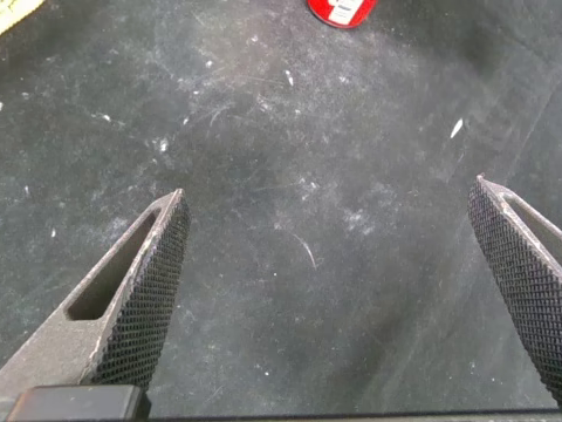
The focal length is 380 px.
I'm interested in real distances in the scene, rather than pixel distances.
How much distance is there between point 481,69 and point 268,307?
0.285 m

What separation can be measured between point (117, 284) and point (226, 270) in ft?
0.502

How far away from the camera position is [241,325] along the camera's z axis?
228 millimetres

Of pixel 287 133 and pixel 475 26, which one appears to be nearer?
pixel 287 133

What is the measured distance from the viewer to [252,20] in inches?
10.93

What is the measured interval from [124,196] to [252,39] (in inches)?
5.67

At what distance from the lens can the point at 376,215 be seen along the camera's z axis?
0.270 metres

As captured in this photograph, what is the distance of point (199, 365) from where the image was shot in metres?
0.216

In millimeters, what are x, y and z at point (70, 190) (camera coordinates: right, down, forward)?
(-119, -12, 219)

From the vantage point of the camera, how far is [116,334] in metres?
0.070

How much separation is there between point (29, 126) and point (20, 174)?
0.029 meters

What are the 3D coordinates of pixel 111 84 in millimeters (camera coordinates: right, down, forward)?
(-105, -78, 239)

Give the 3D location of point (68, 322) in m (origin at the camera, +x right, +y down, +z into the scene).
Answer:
(-0.039, 0.021, 0.071)

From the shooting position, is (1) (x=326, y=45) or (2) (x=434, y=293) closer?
(2) (x=434, y=293)

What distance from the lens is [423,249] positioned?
27.5cm

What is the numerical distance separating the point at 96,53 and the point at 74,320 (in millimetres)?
221

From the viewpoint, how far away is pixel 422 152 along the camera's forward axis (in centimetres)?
29.5

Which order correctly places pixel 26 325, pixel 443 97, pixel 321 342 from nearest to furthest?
pixel 26 325 < pixel 321 342 < pixel 443 97

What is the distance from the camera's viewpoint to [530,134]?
0.333 m

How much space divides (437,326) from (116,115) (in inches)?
10.06

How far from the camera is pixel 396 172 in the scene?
0.283 metres

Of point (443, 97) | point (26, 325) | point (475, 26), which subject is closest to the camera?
point (26, 325)

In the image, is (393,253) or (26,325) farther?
(393,253)
